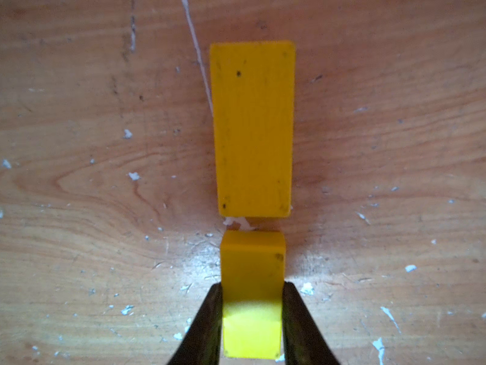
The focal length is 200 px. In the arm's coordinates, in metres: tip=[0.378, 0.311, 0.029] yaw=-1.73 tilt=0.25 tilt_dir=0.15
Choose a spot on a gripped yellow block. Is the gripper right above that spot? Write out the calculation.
Gripped yellow block: pixel (252, 256)
Going straight down, the gripper lands at: (255, 295)
Error right in the image ≈ -0.001 m
Error up in the image ≈ 0.022 m
Image right, in the arm's axes = (cos(yaw), sin(yaw)) = (cos(-1.73), sin(-1.73)) = (-0.159, -0.987)
Image up, in the arm's axes = (-sin(yaw), cos(yaw)) = (0.987, -0.159)
Move = error right × image right + error up × image up = -0.001 × (-0.159, -0.987) + 0.022 × (0.987, -0.159) = (0.022, -0.003) m
Goal = tip + move = (0.378, 0.311) + (0.022, -0.003) = (0.400, 0.308) m
Distance to move = √(0.022² + (-0.003)²) = 0.022 m
Lined up (within 0.02 m)? 0.022 ≥ 0.02, so no
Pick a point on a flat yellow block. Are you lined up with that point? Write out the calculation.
Flat yellow block: pixel (254, 130)
Going straight down, the gripper lands at: (255, 295)
Error right in the image ≈ -0.001 m
Error up in the image ≈ 0.070 m
Image right, in the arm's axes = (cos(yaw), sin(yaw)) = (cos(-1.73), sin(-1.73)) = (-0.159, -0.987)
Image up, in the arm's axes = (-sin(yaw), cos(yaw)) = (0.987, -0.159)
Move = error right × image right + error up × image up = -0.001 × (-0.159, -0.987) + 0.070 × (0.987, -0.159) = (0.069, -0.010) m
Goal = tip + move = (0.378, 0.311) + (0.069, -0.010) = (0.447, 0.301) m
Distance to move = √(0.069² + (-0.010)²) = 0.070 m
Lined up (within 0.02 m)? 0.070 ≥ 0.02, so no
